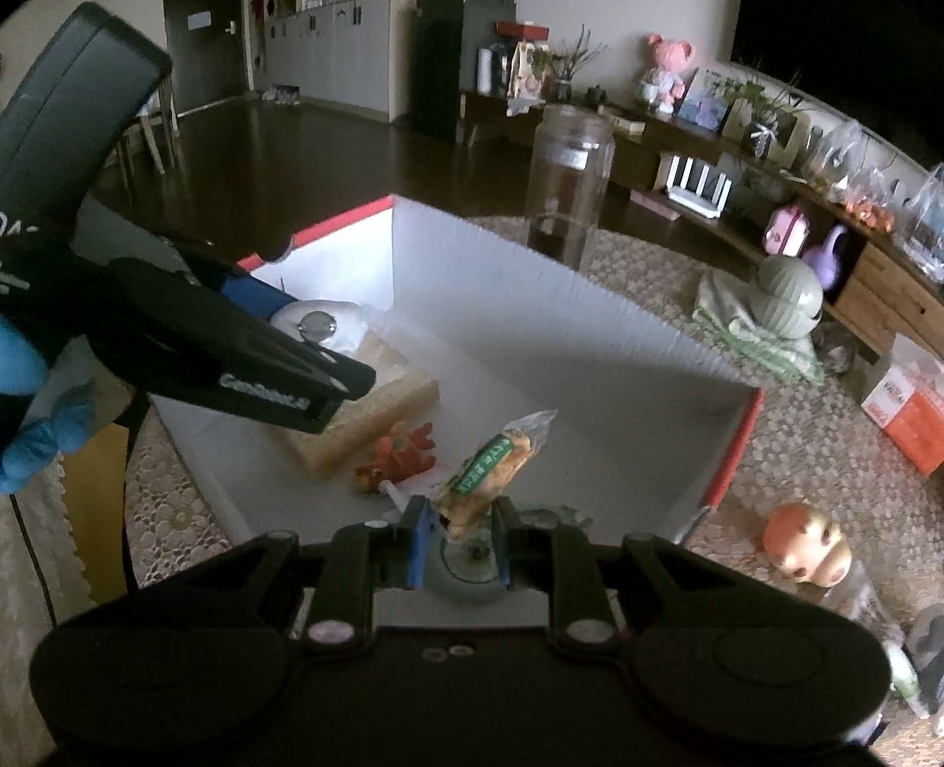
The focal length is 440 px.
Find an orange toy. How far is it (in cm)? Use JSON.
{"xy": [401, 457], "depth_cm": 25.7}
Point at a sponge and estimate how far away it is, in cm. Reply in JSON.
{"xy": [377, 419], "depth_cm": 27.0}
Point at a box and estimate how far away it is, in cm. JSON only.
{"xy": [561, 330], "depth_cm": 26.4}
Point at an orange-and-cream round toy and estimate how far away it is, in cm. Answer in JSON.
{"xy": [808, 542], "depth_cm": 19.8}
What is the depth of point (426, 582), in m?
0.221
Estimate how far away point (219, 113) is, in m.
3.316
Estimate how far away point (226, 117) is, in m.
3.170
